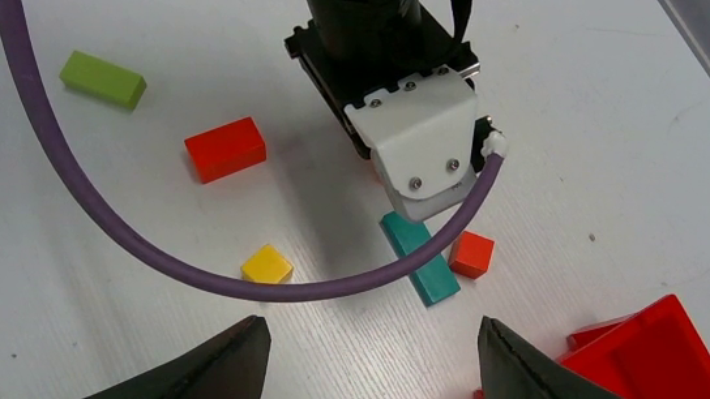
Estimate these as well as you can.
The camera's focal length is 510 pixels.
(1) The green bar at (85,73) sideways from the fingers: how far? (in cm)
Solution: Probably 21.5 cm left.
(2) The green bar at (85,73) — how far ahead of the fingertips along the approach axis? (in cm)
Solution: 25.4 cm forward.
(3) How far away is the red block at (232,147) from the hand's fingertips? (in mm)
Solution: 254 mm, roughly.
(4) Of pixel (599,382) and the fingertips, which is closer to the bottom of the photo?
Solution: Pixel (599,382) is closer to the bottom edge than the fingertips.
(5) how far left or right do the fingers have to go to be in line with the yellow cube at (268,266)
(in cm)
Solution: From here, 7.9 cm left.
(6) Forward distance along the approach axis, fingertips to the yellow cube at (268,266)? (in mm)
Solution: Approximately 136 mm.
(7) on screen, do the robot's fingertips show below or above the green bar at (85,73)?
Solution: In the photo, the robot's fingertips are below the green bar at (85,73).
